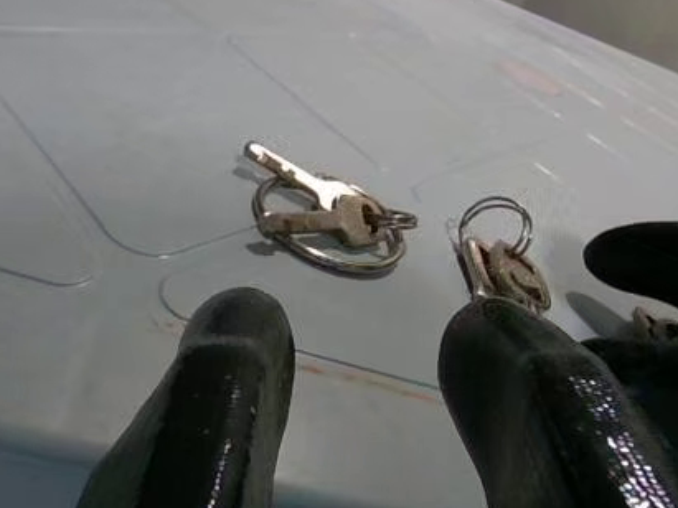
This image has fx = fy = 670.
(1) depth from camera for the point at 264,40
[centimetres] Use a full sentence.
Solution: In this image, the depth of the point at 264,40 is roughly 31.0 centimetres.
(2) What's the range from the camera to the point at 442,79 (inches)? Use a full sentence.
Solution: Measured from the camera, the point at 442,79 is 14.8 inches away.
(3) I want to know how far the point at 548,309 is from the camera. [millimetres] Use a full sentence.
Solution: Relative to the camera, the point at 548,309 sits at a depth of 194 millimetres.
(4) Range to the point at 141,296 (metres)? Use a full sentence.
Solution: From the viewpoint of this photo, the point at 141,296 is 0.135 metres away.
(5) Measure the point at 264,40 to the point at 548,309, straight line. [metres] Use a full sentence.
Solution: From the point at 264,40 to the point at 548,309 it is 0.189 metres.
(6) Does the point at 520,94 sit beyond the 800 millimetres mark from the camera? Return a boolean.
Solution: false
